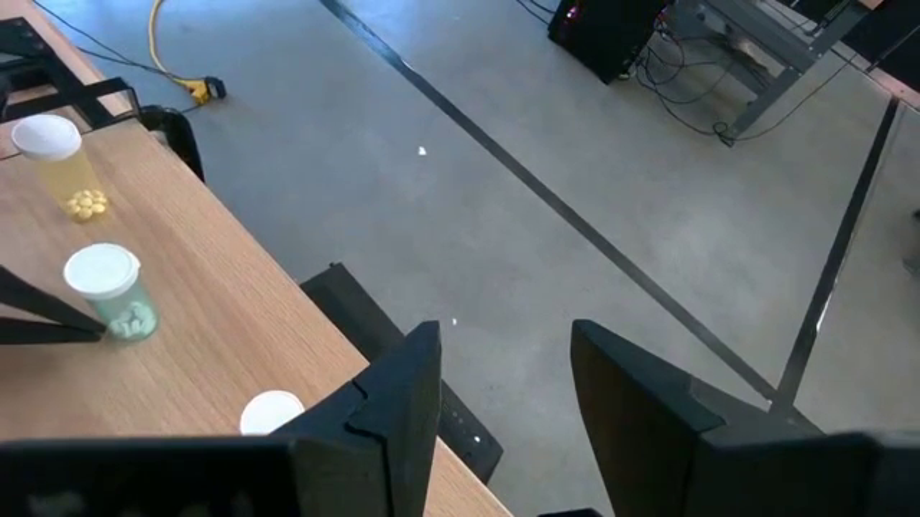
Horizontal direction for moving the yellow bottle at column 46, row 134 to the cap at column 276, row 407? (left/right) Right.
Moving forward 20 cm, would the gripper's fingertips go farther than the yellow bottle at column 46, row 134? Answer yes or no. Yes.
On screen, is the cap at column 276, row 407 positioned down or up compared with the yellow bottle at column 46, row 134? Down.
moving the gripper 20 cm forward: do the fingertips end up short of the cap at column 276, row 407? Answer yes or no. No.
